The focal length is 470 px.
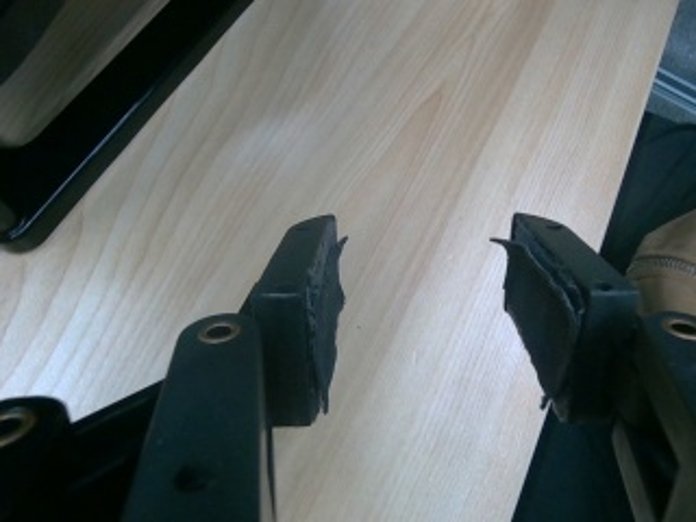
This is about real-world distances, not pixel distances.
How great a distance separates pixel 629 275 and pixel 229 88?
0.931 ft

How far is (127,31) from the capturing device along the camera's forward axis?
27.6cm

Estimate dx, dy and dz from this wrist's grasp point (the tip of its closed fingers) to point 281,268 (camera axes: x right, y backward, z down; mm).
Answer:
(-32, 27, -1)

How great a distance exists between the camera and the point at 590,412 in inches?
3.13

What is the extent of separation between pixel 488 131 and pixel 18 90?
251 millimetres

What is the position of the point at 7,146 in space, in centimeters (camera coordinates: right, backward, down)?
(-16.6, -24.7, -5.6)

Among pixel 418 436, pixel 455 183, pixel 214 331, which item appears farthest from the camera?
pixel 455 183

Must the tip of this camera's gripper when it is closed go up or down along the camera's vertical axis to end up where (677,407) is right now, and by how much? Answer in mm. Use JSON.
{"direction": "down", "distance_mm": 17}

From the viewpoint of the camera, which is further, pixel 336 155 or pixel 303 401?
pixel 336 155

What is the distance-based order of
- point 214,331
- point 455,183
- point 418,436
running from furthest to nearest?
point 455,183 > point 418,436 > point 214,331

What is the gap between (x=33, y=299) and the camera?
225mm

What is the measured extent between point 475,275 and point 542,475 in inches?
5.78

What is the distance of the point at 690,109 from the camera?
0.991 meters

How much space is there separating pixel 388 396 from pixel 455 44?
217 millimetres

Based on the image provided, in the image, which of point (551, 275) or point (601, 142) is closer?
point (551, 275)

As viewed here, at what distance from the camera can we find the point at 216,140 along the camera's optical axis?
0.843ft

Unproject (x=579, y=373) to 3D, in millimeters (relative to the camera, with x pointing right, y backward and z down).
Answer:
(39, -76, 19)

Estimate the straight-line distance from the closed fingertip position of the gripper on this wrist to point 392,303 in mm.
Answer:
125

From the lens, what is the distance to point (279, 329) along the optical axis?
0.250ft

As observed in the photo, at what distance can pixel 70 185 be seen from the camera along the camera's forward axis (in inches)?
9.18

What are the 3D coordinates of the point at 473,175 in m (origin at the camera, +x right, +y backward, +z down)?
(0.071, -0.260, -0.048)

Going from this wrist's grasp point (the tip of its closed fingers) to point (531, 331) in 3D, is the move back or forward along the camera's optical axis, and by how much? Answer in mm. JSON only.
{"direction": "back", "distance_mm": 18}

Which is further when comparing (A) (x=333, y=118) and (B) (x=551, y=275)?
(A) (x=333, y=118)

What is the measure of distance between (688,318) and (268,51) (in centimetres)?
26.5

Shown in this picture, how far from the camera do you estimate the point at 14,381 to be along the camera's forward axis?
21.3cm

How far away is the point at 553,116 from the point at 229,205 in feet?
0.647

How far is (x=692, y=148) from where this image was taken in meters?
0.366
